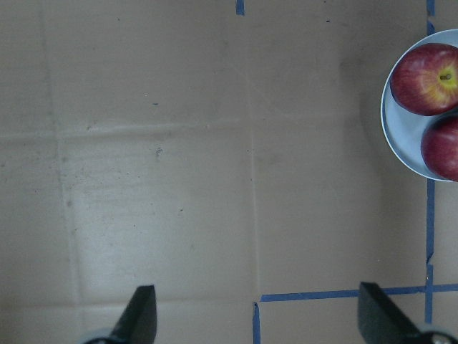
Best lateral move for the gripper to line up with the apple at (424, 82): right.
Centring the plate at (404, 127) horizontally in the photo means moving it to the left.
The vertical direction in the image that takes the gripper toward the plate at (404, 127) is up.
